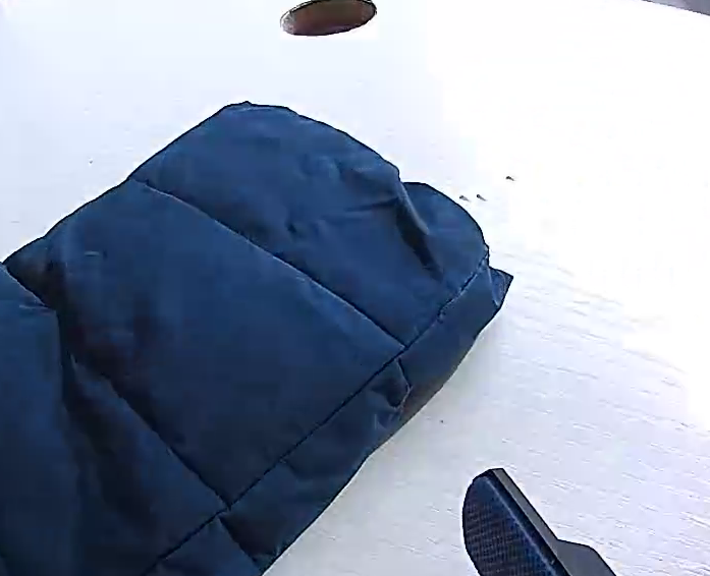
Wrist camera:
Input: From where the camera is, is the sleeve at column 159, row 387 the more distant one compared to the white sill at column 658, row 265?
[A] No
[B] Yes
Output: A
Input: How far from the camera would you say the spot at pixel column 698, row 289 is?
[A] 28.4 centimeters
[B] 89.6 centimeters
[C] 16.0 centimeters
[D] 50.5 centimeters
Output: C
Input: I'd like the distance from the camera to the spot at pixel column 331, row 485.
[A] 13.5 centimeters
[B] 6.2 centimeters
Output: A
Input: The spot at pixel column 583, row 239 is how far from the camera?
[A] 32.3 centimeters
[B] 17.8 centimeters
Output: B
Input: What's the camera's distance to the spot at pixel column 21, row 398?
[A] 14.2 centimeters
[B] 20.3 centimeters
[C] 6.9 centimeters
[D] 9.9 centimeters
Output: A
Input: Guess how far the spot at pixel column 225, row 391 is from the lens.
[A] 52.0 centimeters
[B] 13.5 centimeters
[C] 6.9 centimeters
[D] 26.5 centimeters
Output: B
